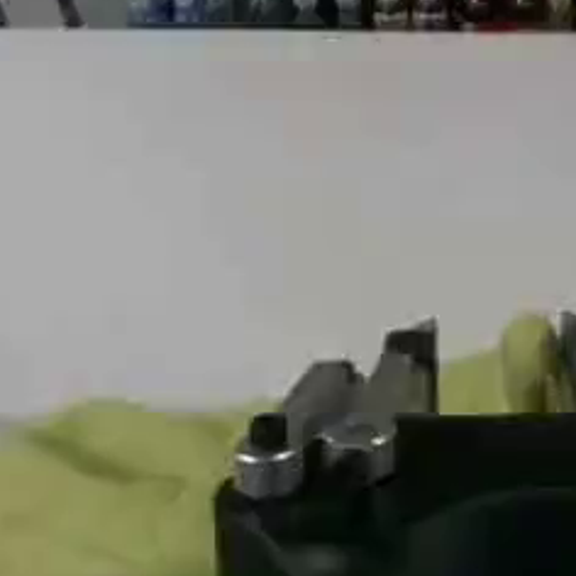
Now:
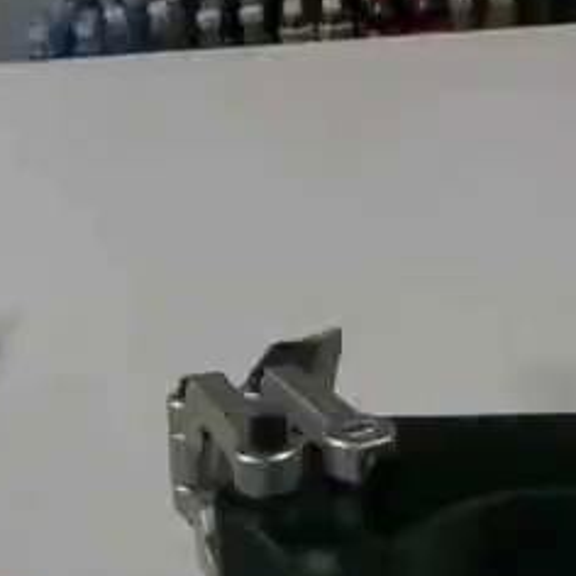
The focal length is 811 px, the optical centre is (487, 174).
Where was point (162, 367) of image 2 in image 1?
[256, 370]
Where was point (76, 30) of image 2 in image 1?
[176, 0]
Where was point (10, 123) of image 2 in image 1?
[114, 91]
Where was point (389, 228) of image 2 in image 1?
[500, 239]
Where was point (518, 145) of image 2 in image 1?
out of view
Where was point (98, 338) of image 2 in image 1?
[191, 329]
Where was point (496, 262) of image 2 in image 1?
out of view
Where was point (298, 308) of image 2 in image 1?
[402, 320]
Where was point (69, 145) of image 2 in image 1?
[170, 118]
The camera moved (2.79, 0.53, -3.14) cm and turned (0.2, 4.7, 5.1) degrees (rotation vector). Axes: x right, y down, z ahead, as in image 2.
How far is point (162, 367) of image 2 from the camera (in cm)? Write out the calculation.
Match in image 1: (256, 370)
Lens distortion: small
With the camera's turn undone = (256, 370) rotated by (-0.2, -4.7, -5.1) degrees = (201, 402)
Shift in x = 201 - 162 = 39 px
Pixels from centre = 201 - 487 = -286 px
Depth = (focal length * move right - pixels from centre * move ahead) / shift = (811 * 2.79 - (-286) * (-3.14)) / 39 = (2262.69 - 898.04) / 39 = 1364.65 / 39 = 35.0 cm
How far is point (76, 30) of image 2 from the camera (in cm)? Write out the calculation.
Match in image 1: (176, 0)
Lens distortion: small
With the camera's turn undone = (176, 0) rotated by (-0.2, -4.7, -5.1) degrees = (82, 29)
Shift in x = 82 - 76 = 6 px, too small to triangulate
Estimated depth ~ 139.7 cm
